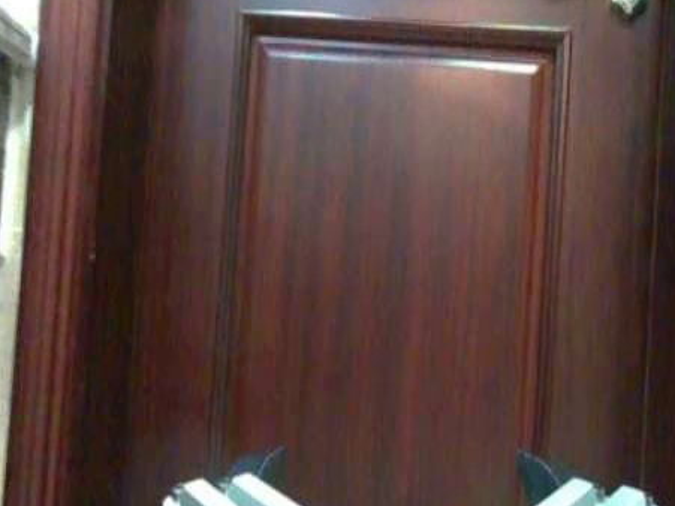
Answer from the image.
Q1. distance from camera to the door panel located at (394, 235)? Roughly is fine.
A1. Looks like 64 cm.

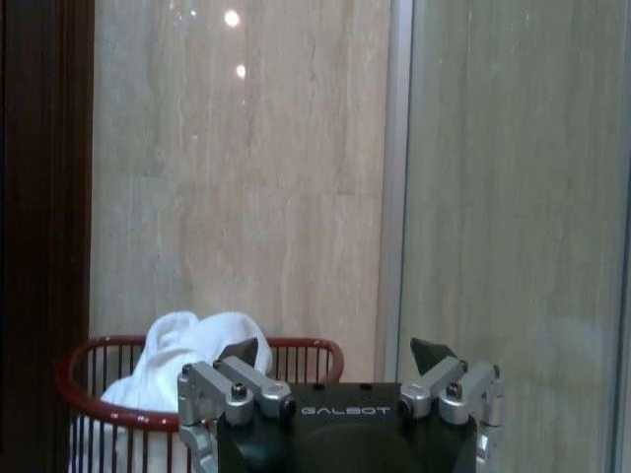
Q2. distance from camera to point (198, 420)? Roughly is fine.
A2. Looks like 15 cm.

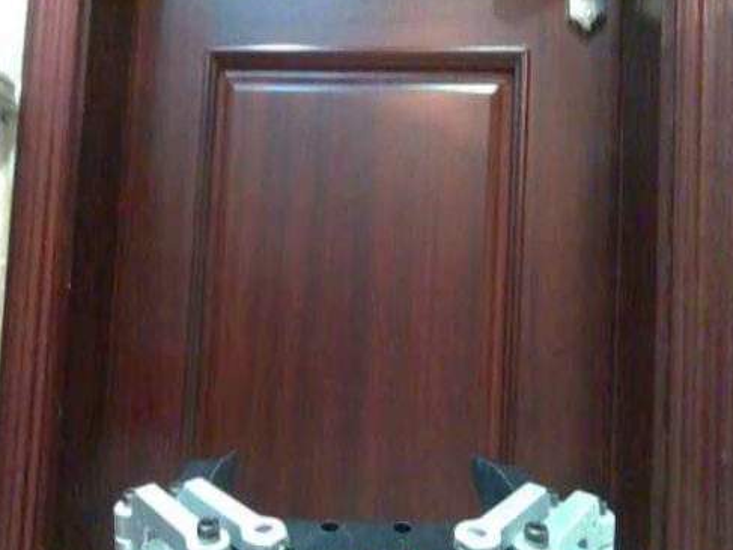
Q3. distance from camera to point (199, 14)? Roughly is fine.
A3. Looks like 71 cm.

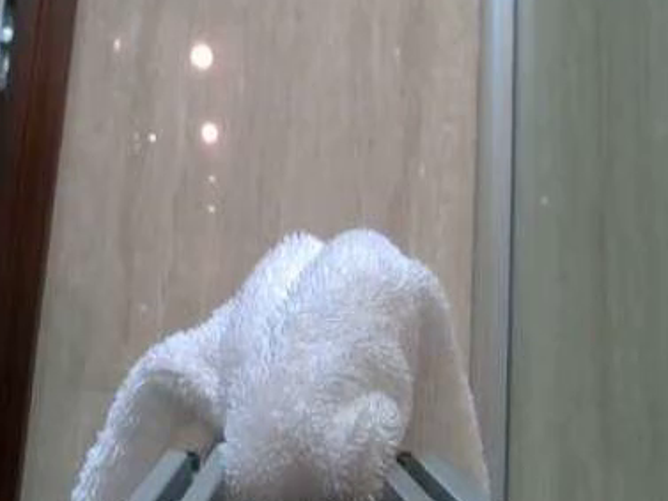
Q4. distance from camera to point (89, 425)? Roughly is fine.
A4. Looks like 63 cm.

